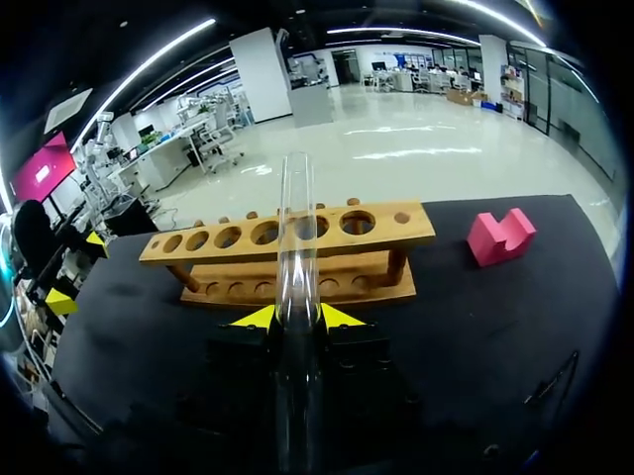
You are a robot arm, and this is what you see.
[request] How much more distant from the viewpoint is the surface at (x=248, y=192) than the surface at (x=410, y=280)?
[reply] about 6.1 ft
[request] depth from camera for the surface at (x=450, y=135)
[reply] about 7.2 ft
[request] Of the two, the surface at (x=439, y=107) and the surface at (x=154, y=127), which one is farther back?
[reply] the surface at (x=154, y=127)
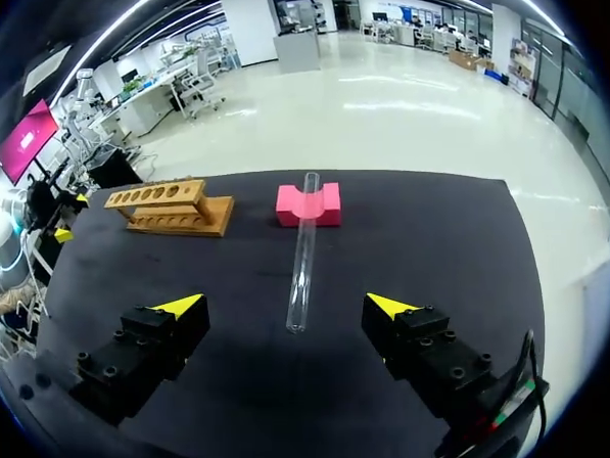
[request] How much more distant from the viewpoint is the surface at (x=226, y=74) than the surface at (x=419, y=235)?
[reply] about 11.2 ft
[request] depth from camera for the surface at (x=291, y=45)
[reply] about 8.1 ft
[request] Of the two, the surface at (x=461, y=219) and the surface at (x=468, y=168), which one is farther back?
[reply] the surface at (x=468, y=168)
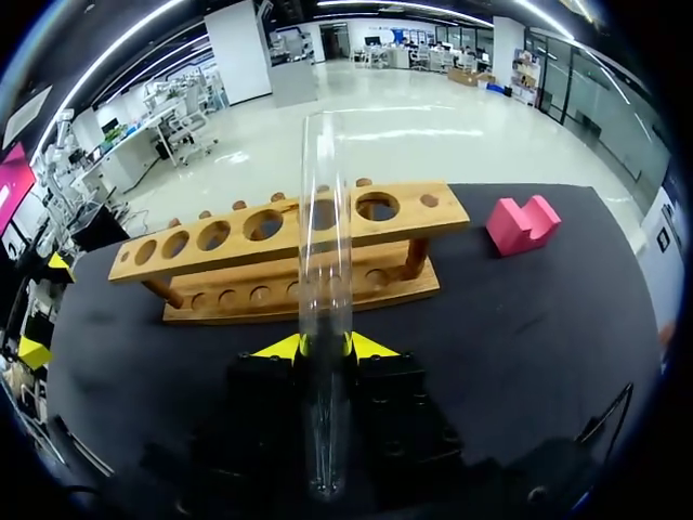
[request] How much more distant from the viewpoint is the surface at (x=344, y=68) than the surface at (x=455, y=250)?
[reply] about 12.8 ft
[request] depth from camera for the surface at (x=395, y=172)
[reply] about 5.3 ft
[request] Of the two, the surface at (x=513, y=320) and the surface at (x=382, y=156), which one is farther back?
[reply] the surface at (x=382, y=156)
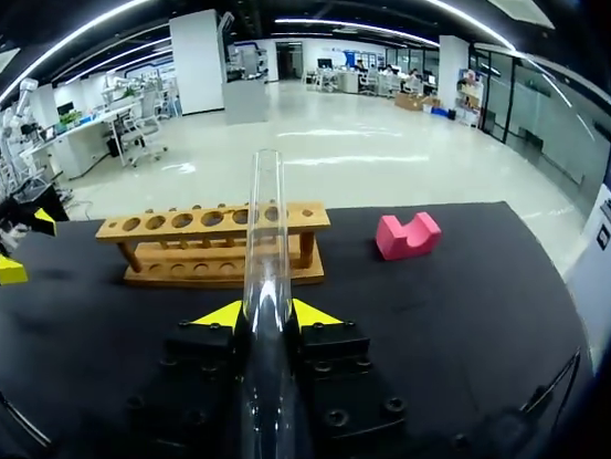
[request] How much more distant from the viewpoint is the surface at (x=315, y=164) than the surface at (x=244, y=394)?
[reply] about 7.2 ft
[request] depth from camera for the surface at (x=430, y=248)
[reply] about 0.9 ft
[request] Of the two, the surface at (x=440, y=90) and the surface at (x=432, y=367), which one is farther back?
[reply] the surface at (x=440, y=90)
